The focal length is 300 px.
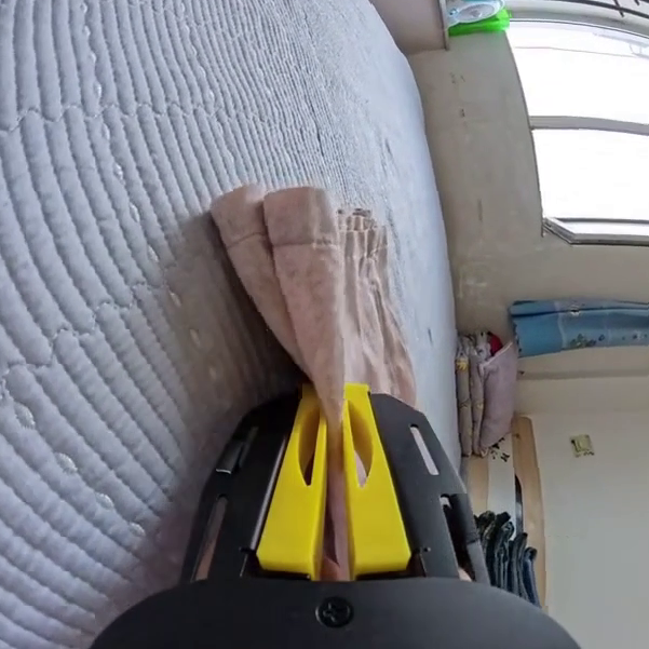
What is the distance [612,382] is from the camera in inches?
60.22

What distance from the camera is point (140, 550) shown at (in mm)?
74

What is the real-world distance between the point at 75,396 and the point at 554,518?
2039 millimetres

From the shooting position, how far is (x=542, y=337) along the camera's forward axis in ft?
5.16

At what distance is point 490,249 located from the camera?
162.1cm

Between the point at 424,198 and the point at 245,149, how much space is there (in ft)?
3.10

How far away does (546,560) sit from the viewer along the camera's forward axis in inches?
38.35

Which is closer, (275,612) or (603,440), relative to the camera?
(275,612)

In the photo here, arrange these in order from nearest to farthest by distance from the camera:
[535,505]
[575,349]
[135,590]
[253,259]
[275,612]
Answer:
[275,612]
[135,590]
[253,259]
[535,505]
[575,349]

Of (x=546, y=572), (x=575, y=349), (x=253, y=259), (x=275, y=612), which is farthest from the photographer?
(x=575, y=349)

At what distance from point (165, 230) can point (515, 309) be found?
198.6 cm

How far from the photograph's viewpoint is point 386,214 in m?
0.45

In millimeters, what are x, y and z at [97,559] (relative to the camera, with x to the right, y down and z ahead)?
(-74, 69, 60)

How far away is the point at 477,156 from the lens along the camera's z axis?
1439 millimetres

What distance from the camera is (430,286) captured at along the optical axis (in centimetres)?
83.7

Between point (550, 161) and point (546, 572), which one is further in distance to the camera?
point (550, 161)

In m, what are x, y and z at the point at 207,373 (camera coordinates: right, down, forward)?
(-0.050, 0.019, 0.123)

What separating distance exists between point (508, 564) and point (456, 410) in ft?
2.94

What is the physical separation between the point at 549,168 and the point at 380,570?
2203 mm

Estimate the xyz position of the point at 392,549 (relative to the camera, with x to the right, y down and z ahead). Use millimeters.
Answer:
(15, 50, 55)

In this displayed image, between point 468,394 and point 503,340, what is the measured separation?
1.719ft

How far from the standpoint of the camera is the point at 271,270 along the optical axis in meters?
0.13

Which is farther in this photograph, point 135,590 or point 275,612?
point 135,590
